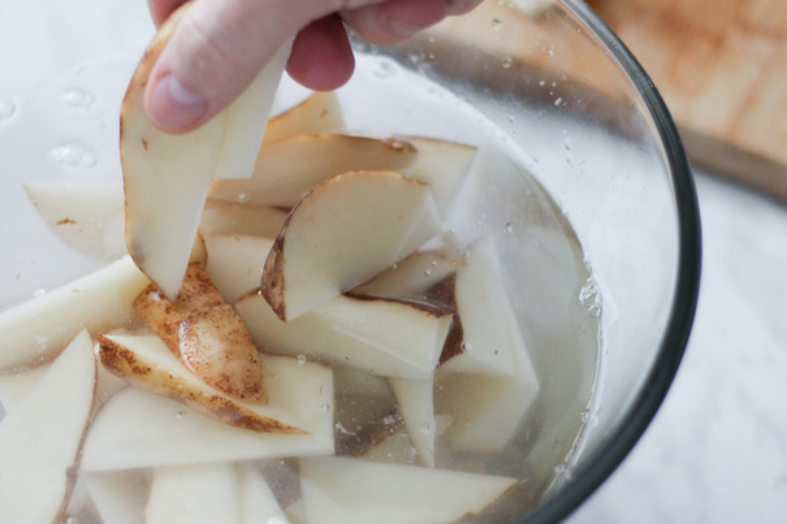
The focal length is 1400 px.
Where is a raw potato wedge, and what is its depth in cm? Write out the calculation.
Pixel: (180, 168)
Opposite edges: (146, 272), (185, 7)
Span in the image = sqrt((185 - 146)^2 + (272 - 7)^2) = 268 px
Physical span: about 7.5 cm
Depth = focal length * physical span / span in the image = 1400 * 7.5 / 268 = 39.2 cm
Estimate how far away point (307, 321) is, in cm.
41.9
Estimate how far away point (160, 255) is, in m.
0.404
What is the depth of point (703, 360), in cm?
50.6
